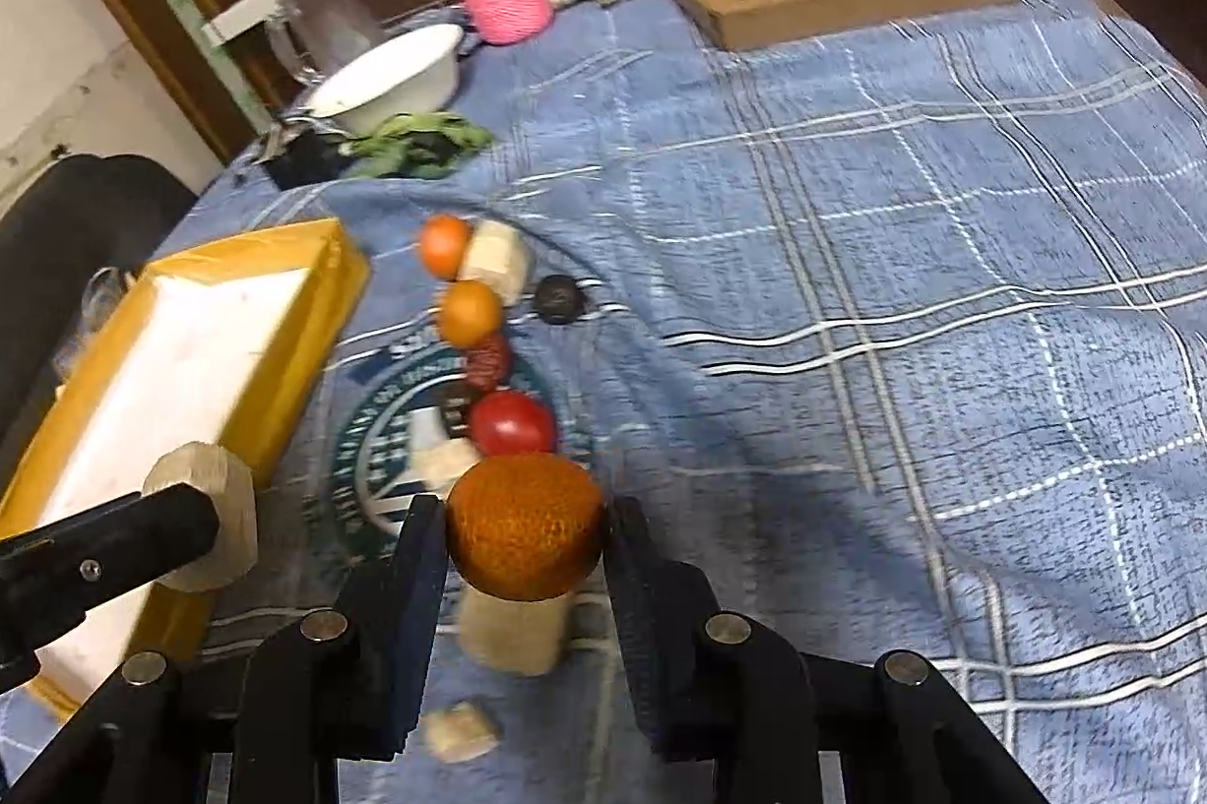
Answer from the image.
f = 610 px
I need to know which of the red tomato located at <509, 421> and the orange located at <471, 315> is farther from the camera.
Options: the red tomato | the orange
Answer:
the orange
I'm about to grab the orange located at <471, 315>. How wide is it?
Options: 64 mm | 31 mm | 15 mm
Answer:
31 mm
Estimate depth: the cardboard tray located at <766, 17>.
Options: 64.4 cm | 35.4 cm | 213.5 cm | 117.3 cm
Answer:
35.4 cm
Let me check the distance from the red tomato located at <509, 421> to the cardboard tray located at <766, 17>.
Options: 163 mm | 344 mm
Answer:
344 mm
